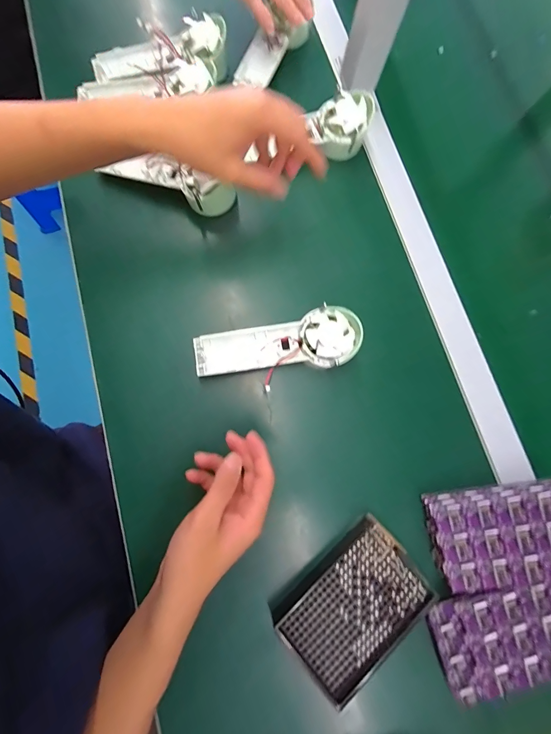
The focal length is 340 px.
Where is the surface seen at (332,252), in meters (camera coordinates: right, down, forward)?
(0.084, -0.183, 0.516)

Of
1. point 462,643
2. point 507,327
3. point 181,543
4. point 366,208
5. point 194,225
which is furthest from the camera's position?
point 507,327

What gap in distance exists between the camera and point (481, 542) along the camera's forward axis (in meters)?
0.363

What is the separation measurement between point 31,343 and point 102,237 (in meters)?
0.861

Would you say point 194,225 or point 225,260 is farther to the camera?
point 225,260

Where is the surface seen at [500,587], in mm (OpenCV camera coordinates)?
(209, 202, 357)

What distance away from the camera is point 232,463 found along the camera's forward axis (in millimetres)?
321

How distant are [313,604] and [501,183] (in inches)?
48.28

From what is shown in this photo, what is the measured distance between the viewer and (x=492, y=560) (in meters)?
0.353

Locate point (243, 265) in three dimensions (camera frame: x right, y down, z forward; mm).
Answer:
(-52, -164, 514)

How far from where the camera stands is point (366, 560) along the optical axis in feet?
1.203

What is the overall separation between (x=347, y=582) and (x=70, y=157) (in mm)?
466

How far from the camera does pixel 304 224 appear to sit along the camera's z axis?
496mm

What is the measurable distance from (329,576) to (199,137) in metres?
0.419

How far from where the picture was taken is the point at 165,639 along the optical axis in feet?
0.953

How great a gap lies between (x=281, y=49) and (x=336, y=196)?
0.198m

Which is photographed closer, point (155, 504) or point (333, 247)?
point (155, 504)

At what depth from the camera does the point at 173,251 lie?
0.464m

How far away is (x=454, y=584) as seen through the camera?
358mm

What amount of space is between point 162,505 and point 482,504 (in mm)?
329

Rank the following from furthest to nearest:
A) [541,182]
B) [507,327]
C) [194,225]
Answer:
[507,327], [541,182], [194,225]

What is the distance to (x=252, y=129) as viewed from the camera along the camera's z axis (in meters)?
0.258

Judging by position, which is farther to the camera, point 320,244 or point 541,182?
point 541,182
